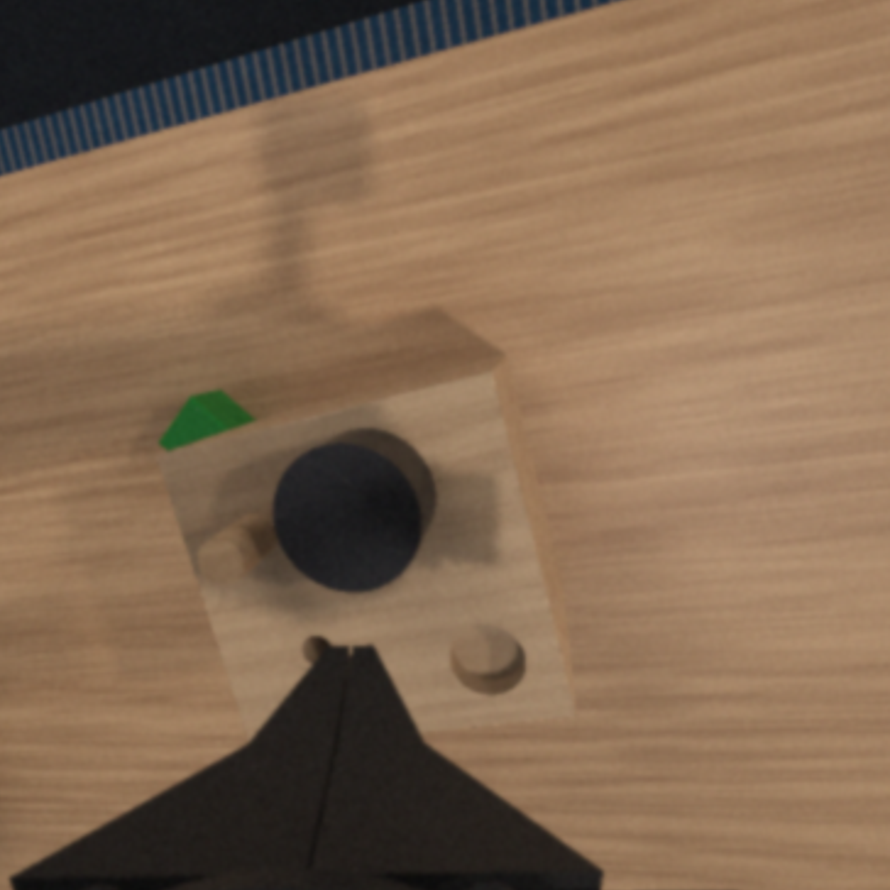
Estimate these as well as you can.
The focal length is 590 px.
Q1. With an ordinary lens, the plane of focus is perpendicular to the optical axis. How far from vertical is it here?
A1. ~76 degrees

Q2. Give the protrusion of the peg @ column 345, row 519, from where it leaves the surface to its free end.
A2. ~2.0 centimetres

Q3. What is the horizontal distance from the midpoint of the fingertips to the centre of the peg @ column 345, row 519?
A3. ~1.9 centimetres

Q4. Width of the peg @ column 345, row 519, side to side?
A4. ~3.6 centimetres

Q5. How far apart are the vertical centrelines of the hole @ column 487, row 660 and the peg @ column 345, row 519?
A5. ~5.3 centimetres

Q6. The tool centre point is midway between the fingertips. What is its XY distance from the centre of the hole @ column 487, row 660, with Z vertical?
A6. ~3.4 centimetres

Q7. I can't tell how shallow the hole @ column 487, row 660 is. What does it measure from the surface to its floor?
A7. ~0.7 centimetres

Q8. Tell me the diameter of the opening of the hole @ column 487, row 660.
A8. ~2.0 centimetres

